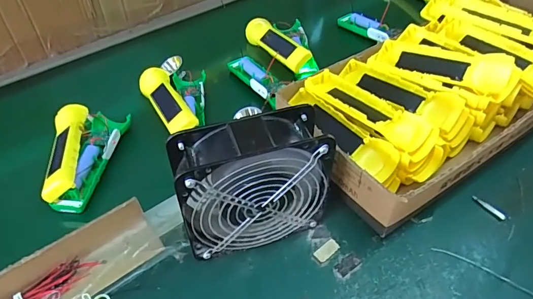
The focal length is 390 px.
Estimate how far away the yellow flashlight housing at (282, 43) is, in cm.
70.7
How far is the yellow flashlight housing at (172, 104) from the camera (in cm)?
59.4
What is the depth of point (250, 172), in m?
0.368
